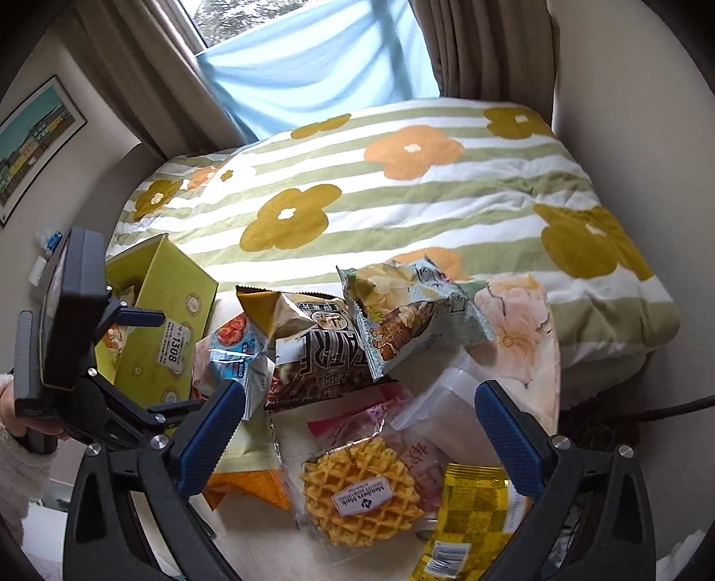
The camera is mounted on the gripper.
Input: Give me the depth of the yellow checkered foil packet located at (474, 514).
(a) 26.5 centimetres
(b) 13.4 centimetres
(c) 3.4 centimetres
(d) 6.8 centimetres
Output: b
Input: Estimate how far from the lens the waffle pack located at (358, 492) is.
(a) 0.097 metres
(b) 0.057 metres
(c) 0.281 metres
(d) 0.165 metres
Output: d
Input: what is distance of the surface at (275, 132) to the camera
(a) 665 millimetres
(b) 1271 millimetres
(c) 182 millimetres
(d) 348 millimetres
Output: b
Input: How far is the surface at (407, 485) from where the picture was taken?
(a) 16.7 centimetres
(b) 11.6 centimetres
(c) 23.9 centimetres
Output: a
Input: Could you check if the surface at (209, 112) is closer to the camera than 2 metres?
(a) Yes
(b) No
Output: a
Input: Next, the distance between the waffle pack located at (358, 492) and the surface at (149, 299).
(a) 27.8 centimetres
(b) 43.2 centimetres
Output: a
